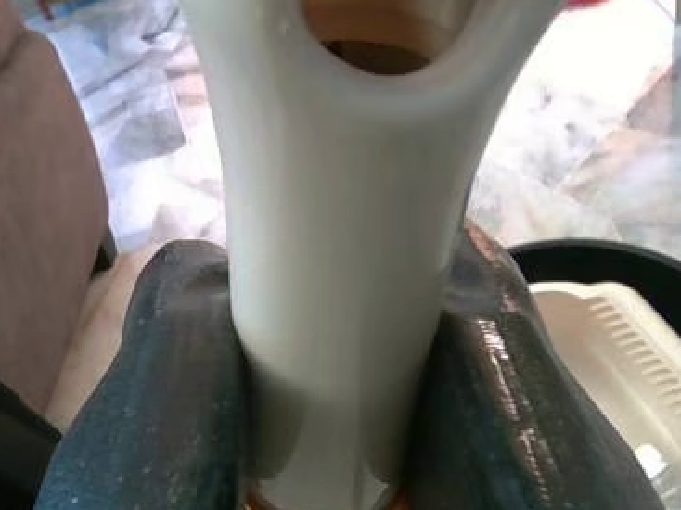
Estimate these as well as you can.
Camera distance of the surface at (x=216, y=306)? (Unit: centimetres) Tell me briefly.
The surface at (x=216, y=306) sits 7.4 centimetres from the camera.
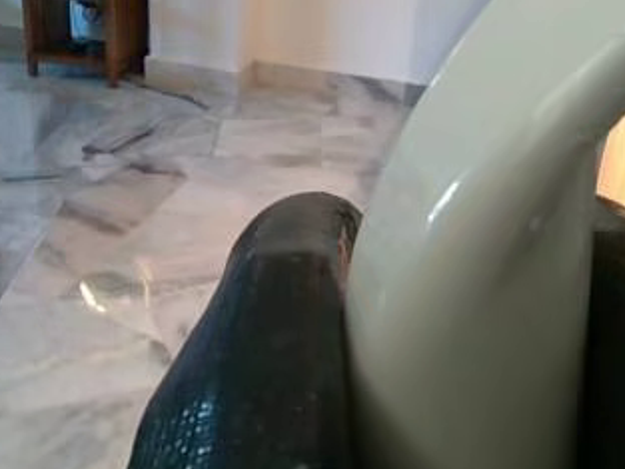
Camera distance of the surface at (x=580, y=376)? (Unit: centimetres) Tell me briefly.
The surface at (x=580, y=376) sits 6.4 centimetres from the camera.
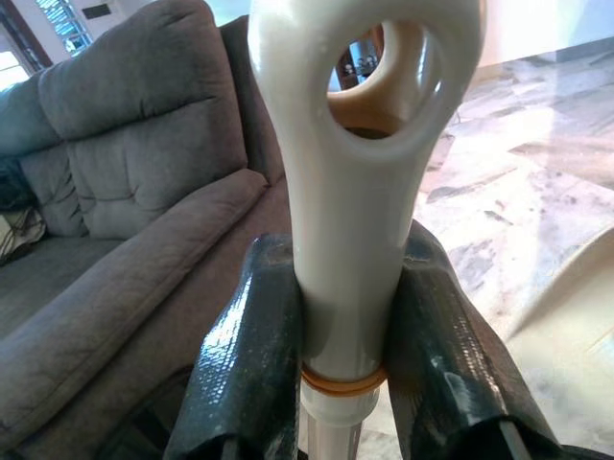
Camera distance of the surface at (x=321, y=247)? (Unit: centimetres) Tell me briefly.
The surface at (x=321, y=247) sits 6.5 centimetres from the camera.
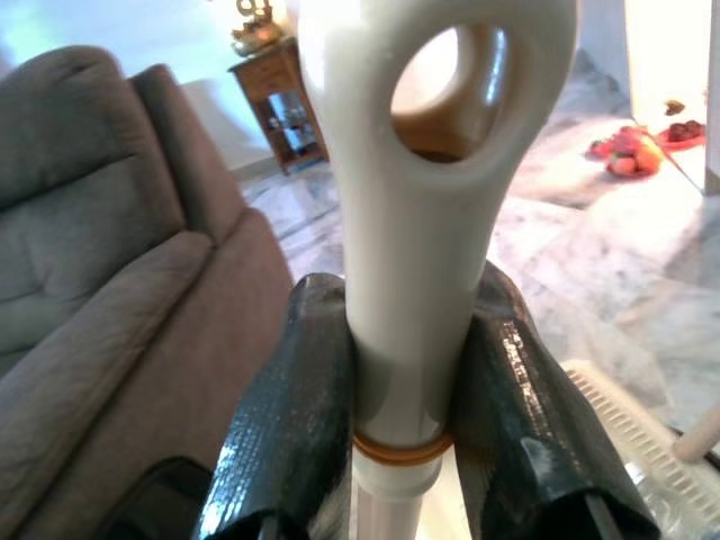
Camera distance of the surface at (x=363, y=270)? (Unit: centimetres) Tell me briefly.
The surface at (x=363, y=270) sits 6.8 centimetres from the camera.
